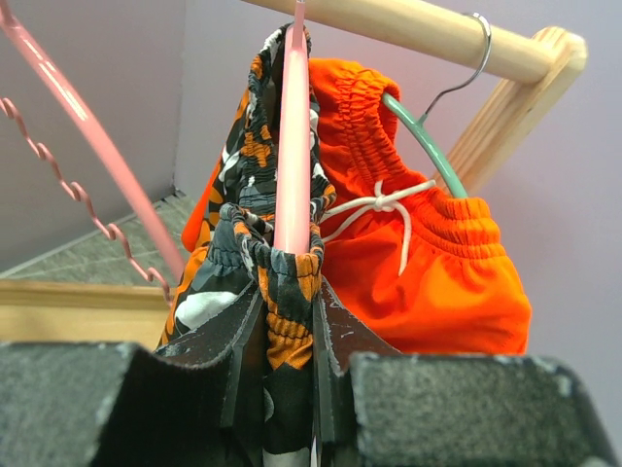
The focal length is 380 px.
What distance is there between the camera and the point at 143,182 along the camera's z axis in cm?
78.3

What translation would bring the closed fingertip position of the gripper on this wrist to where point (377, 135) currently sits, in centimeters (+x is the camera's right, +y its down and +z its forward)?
(6.3, -10.2, 17.1)

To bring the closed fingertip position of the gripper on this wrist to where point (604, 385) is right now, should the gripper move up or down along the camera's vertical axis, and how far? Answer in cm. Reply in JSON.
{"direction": "down", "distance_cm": 16.8}

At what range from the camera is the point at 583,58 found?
0.260 metres

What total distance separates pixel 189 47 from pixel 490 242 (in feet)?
1.935

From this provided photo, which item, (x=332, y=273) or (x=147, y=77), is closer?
(x=332, y=273)

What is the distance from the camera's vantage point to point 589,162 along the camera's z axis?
0.380 m

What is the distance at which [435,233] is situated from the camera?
31.0 centimetres

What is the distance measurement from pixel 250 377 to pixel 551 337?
0.530 meters

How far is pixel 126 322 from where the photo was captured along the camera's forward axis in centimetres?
61.6

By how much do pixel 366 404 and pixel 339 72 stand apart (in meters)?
0.323

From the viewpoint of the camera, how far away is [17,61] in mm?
463

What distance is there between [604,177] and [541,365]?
44.6 centimetres

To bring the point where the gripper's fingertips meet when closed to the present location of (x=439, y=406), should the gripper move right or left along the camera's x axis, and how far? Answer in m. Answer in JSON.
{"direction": "right", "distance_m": 0.017}

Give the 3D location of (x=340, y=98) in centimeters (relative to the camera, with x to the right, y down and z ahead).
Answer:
(2.6, -11.4, 31.6)

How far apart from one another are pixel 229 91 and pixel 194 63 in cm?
8.7

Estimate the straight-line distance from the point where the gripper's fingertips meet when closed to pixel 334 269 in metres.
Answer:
0.227

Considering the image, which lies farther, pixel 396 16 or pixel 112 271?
pixel 112 271

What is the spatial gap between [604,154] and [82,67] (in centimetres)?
65.3

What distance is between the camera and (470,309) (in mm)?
281

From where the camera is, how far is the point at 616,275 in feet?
1.335

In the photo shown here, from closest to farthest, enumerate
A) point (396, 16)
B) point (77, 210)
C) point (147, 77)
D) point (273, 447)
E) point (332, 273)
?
point (273, 447), point (396, 16), point (332, 273), point (147, 77), point (77, 210)

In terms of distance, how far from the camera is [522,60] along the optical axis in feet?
0.849

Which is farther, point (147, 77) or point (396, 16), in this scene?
point (147, 77)

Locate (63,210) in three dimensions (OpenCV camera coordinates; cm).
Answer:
(-43.6, -4.5, 66.7)

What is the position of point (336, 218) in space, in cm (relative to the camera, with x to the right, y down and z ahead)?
(2.5, -1.6, 35.4)

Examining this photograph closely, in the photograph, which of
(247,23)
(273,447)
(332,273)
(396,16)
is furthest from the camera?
(247,23)
